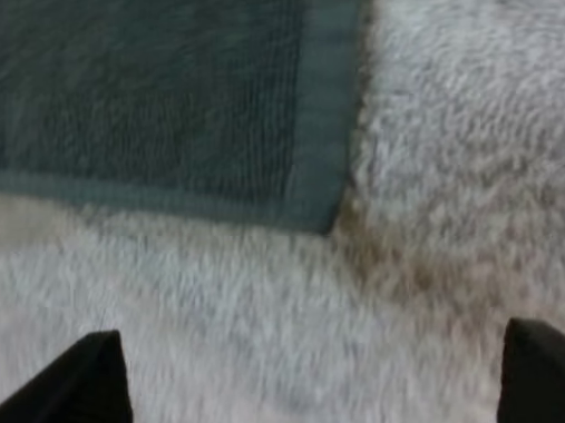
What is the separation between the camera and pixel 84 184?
0.773 ft

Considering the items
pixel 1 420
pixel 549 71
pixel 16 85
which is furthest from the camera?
pixel 16 85

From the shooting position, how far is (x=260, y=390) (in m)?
0.201

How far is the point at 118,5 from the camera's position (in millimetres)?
213

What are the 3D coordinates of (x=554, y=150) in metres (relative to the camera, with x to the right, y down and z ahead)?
(0.056, -0.013, 0.143)

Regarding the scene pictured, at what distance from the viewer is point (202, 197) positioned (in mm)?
204

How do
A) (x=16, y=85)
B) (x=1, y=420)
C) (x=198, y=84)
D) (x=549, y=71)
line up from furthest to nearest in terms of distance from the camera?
(x=16, y=85) > (x=198, y=84) > (x=549, y=71) > (x=1, y=420)

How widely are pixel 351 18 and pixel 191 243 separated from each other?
0.274ft

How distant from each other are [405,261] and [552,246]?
35 millimetres

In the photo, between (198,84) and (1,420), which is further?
(198,84)

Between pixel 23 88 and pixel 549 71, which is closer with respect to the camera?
pixel 549 71

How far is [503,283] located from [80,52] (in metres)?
0.153

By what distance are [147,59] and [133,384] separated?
0.110 metres

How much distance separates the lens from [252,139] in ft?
0.621

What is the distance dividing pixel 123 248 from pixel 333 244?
84mm

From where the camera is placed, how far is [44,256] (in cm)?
25.5

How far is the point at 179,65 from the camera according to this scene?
20.1 cm

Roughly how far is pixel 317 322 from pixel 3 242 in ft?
0.487

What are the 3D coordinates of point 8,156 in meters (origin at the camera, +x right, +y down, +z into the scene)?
(-0.104, -0.021, 0.259)

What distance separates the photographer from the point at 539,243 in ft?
0.483

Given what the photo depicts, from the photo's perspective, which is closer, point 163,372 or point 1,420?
point 1,420

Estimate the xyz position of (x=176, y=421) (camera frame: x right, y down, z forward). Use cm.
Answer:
(-3.5, 7.0, 22.5)

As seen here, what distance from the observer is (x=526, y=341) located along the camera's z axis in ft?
0.336
